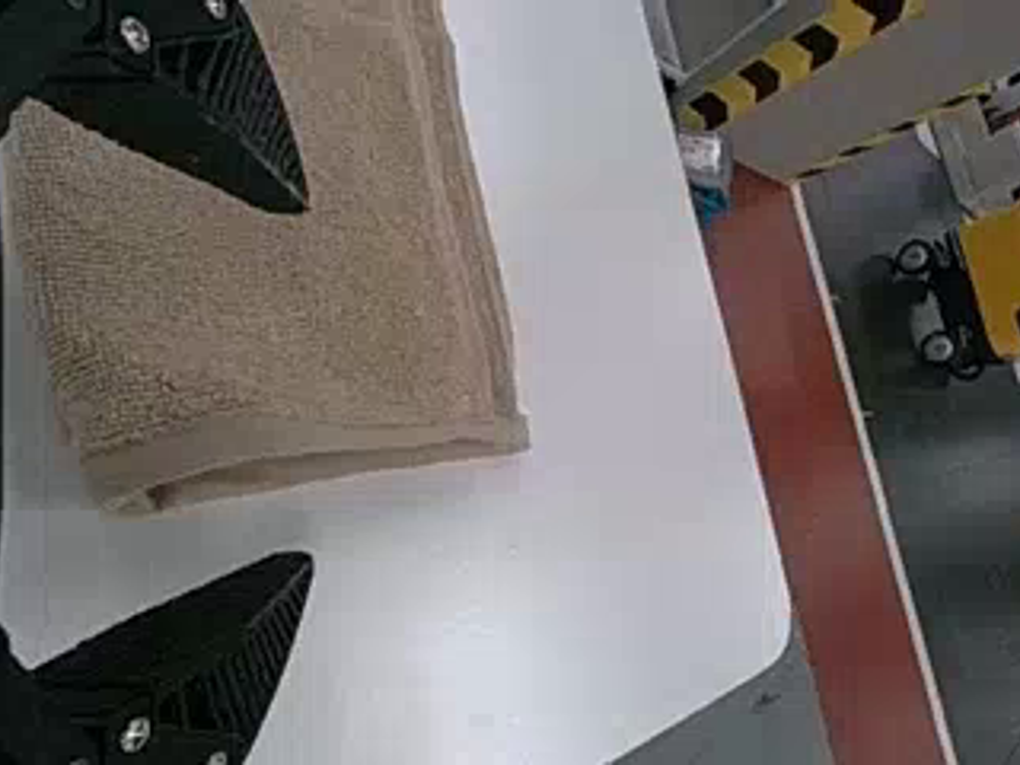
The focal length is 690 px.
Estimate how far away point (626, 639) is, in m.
0.33
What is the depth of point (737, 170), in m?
2.63
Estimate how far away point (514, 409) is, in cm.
30.0
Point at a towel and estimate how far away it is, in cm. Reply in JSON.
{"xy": [275, 345], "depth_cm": 23.2}
